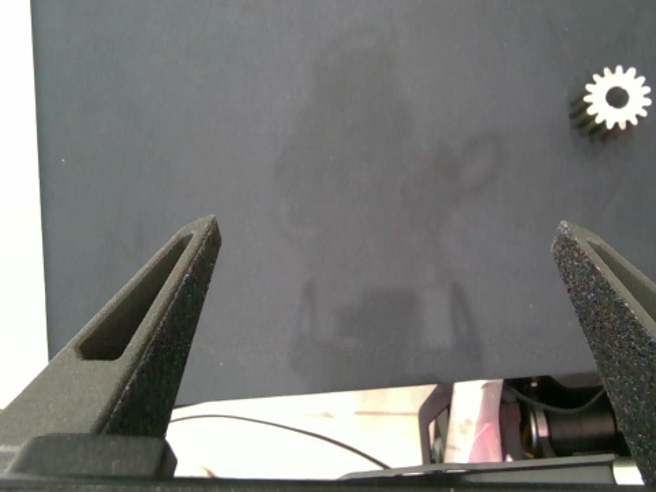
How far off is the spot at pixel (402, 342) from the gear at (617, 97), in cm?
22.1
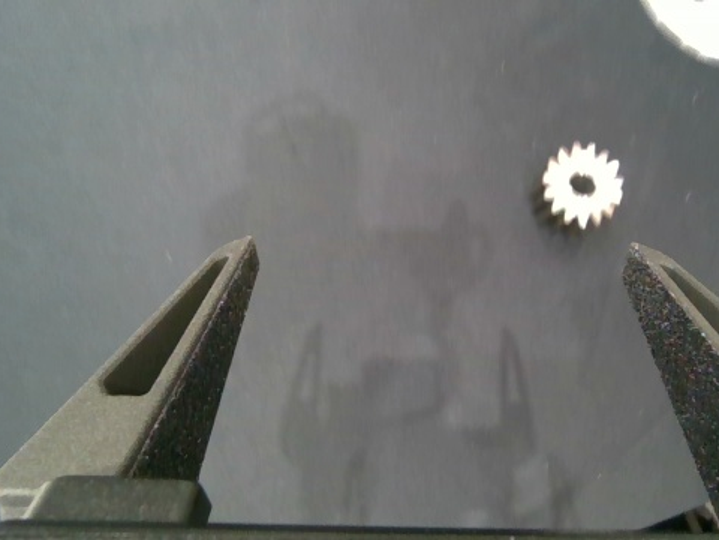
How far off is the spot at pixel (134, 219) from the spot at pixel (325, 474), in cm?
17.1
